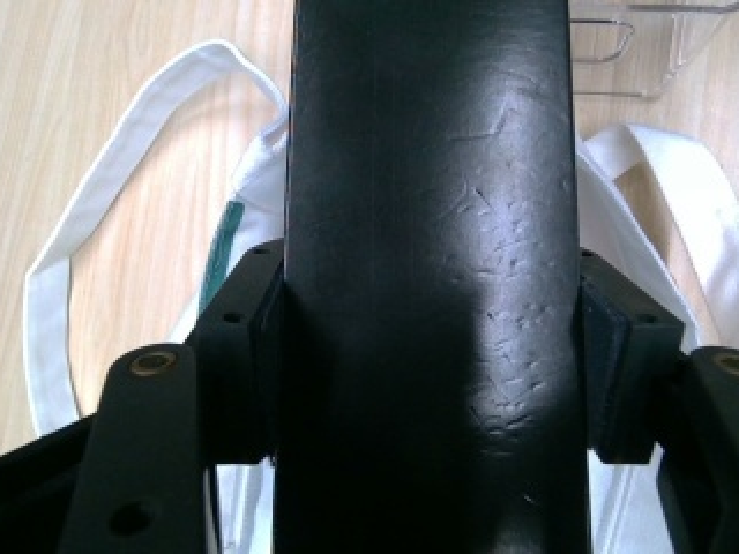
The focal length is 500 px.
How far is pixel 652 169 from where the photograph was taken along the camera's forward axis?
211 mm

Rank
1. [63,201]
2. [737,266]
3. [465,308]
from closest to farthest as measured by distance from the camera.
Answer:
[465,308] < [737,266] < [63,201]

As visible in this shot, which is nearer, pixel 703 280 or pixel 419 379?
pixel 419 379

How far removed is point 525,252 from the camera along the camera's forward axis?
0.300 ft

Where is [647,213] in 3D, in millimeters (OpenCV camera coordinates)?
(133, -30, 233)

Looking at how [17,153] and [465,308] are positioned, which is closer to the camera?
[465,308]

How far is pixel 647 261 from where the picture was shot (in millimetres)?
173

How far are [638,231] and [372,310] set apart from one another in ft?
0.397

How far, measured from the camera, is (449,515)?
84 millimetres

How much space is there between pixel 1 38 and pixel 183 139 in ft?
0.541

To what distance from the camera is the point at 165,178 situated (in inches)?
12.16

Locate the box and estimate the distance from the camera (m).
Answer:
(428, 208), 0.094 m

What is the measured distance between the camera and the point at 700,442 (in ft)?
0.210

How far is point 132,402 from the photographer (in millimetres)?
66

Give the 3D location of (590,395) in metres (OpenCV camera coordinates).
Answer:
(0.039, 0.021, 0.086)

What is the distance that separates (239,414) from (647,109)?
0.251 meters

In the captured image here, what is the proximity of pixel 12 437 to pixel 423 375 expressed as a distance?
347 millimetres

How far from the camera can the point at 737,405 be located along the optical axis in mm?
63
